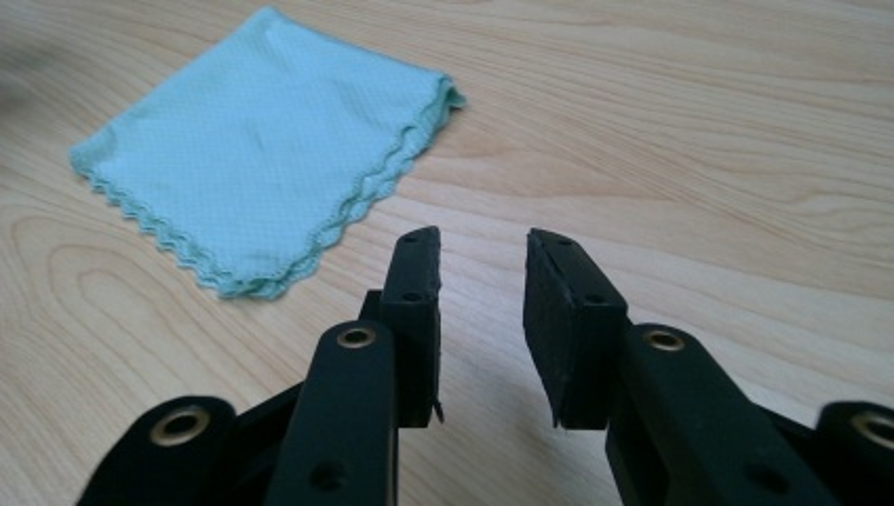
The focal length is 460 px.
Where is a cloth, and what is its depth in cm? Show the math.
Pixel: (249, 159)
Edge pixels: (158, 244), (355, 47)
Apparent size = sqrt((355 - 158)^2 + (244 - 47)^2) = 279 px
Real size: about 12.4 cm
Depth = focal length * real size / apparent size = 460 * 12.4 / 279 = 20.4 cm
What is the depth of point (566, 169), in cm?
16.7
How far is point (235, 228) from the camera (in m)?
0.167
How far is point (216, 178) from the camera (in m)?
0.184
